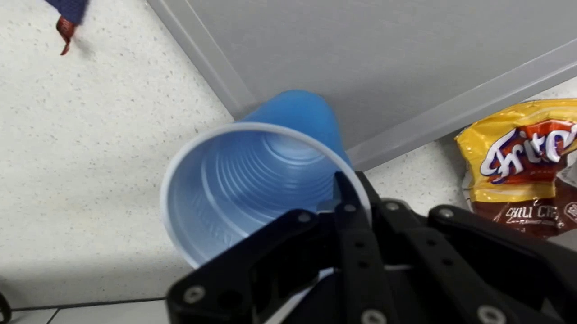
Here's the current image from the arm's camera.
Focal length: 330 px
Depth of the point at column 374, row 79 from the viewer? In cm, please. About 27.1 centimetres from the camera.
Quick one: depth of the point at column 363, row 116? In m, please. Looks like 0.288 metres.
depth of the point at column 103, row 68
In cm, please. I'd say 28.7 centimetres.
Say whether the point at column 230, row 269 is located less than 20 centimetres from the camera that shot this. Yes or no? yes
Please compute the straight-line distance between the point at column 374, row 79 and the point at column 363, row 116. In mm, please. ~33 millimetres
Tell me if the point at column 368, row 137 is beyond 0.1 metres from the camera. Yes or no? yes
